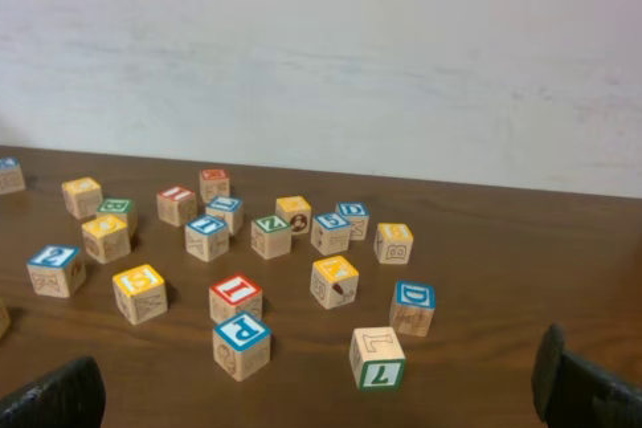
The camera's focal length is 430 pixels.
Suppose the image were accidentally flipped horizontally. Would the blue-printed cube at [414, 298] then show up to the left or right of the block at [241, 333]? Answer: left
In image terms, which way, right or left, should the gripper shift to go from the blue-printed cube at [414, 298] over to the block at [241, 333]? Answer: left
